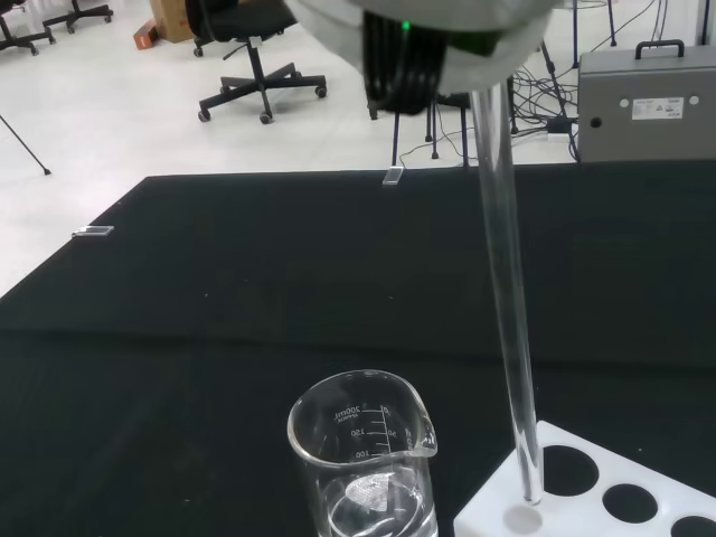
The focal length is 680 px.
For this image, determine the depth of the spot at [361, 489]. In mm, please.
343 mm

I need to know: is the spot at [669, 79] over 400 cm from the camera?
no

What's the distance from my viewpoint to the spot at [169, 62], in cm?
441.0 cm

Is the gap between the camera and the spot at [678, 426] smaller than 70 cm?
yes

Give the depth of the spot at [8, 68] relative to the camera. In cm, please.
494.7 cm

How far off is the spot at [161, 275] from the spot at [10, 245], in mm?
2099 mm

